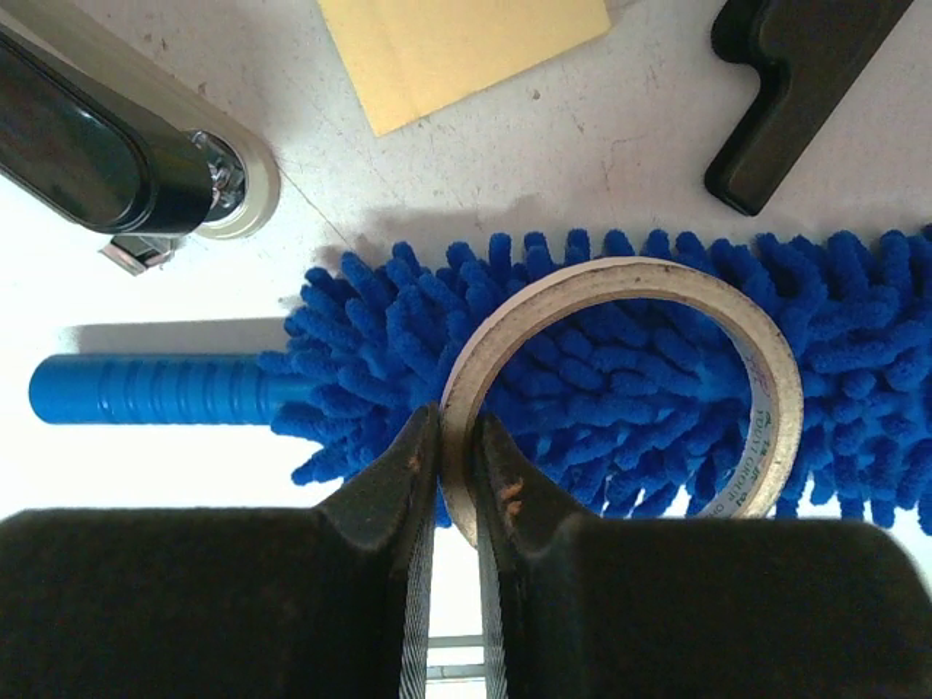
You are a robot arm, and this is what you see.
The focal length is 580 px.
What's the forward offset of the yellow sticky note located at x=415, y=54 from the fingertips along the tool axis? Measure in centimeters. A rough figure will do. 9 centimetres.
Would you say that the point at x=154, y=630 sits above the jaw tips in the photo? No.
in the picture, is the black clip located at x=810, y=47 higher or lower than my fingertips Higher.
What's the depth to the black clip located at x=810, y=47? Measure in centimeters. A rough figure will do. 16 centimetres.
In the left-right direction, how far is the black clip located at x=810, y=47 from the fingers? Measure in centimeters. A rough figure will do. Right: 9 centimetres.
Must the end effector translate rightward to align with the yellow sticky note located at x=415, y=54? No.
